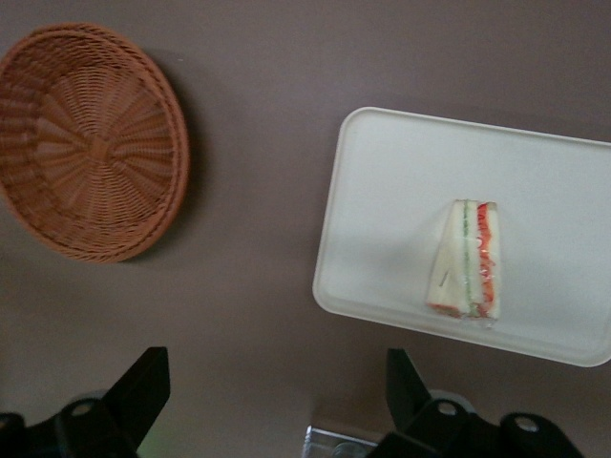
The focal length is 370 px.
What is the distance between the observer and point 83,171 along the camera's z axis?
0.510 metres

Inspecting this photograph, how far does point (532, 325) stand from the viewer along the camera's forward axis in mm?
456

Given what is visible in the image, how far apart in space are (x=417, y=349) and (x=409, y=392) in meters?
0.408

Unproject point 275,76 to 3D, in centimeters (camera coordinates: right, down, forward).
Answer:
(-4.0, -19.5, 45.7)

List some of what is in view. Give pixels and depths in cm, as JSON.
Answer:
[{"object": "tray", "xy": [401, 181], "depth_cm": 45.2}]

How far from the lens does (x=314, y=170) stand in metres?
0.470

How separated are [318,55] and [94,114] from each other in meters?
0.305

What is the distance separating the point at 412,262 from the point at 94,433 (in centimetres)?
41.9

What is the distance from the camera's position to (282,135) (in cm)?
46.9

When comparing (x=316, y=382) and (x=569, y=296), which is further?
(x=316, y=382)

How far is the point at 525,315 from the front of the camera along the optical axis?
45.5 centimetres

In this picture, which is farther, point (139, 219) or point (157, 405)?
point (139, 219)

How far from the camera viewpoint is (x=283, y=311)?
0.514 m

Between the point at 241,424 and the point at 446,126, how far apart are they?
51.0cm

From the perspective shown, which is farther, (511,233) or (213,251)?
(213,251)

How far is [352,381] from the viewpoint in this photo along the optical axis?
1.694 feet

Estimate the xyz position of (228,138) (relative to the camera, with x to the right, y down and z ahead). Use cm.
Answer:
(-10.3, -12.4, 48.0)

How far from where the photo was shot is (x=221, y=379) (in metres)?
0.553
